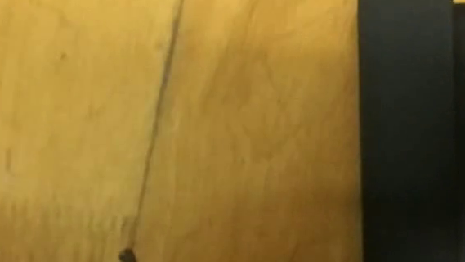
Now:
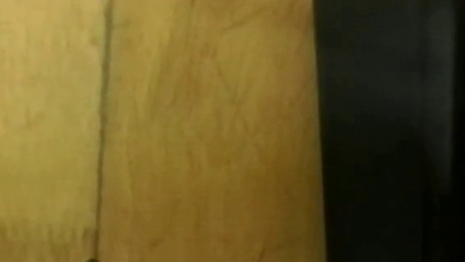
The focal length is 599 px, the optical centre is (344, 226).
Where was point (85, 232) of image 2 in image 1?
[125, 221]
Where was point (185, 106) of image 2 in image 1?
[235, 103]
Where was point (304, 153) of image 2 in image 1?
[341, 150]
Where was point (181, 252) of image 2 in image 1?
[216, 245]
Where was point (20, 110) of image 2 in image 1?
[84, 103]
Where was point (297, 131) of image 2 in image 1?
[335, 129]
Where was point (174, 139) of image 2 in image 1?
[221, 133]
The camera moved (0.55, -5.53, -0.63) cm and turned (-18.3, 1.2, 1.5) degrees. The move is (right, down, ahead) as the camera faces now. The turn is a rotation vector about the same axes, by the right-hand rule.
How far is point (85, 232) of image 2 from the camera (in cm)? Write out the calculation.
In image 1: (125, 221)
Lens distortion: small
Corrected for the turn = (125, 221) rotated by (18.3, -1.2, -1.5) degrees = (95, 28)
Disparity in y = 28 − 232 = -204 px
Pixels from centre = 28 − 226 = -198 px
Depth = (focal length × move down − pixels from centre × move ahead) / disparity = (599 × (-5.53) − (-198) × (-0.63)) / (-204) = (-3312.47 − 124.74) / (-204) = -3437.21 / (-204) = 16.8 cm
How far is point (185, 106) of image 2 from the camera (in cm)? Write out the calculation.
In image 1: (235, 103)
Lens distortion: small
Corrected for the turn = (235, 103) rotated by (18.3, -1.2, -1.5) degrees = (201, -116)
Disparity in y = -116 − 106 = -222 px
Pixels from centre = -116 − 226 = -342 px
Depth = (focal length × move down − pixels from centre × move ahead) / disparity = (599 × (-5.53) − (-342) × (-0.63)) / (-222) = (-3312.47 − 215.46) / (-222) = -3527.93 / (-222) = 15.9 cm
